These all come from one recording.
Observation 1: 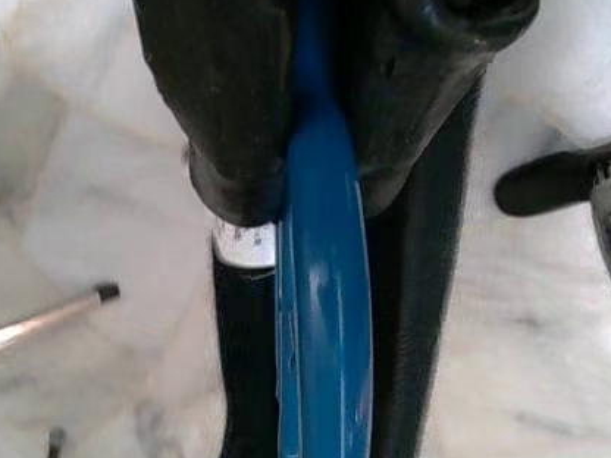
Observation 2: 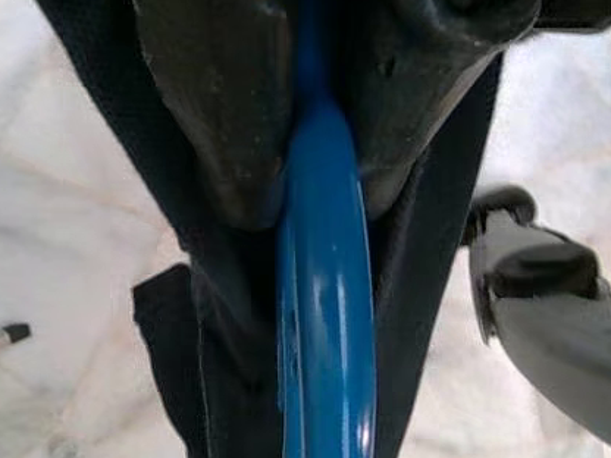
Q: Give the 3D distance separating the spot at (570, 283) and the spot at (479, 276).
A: about 0.095 meters
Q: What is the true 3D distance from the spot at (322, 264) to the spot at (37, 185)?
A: about 0.863 meters
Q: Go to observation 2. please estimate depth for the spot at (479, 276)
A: about 0.518 meters
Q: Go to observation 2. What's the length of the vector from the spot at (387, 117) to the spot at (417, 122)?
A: about 0.004 meters
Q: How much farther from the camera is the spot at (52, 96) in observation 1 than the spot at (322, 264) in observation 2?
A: 0.778 meters
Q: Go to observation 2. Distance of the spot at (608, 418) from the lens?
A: about 0.331 meters
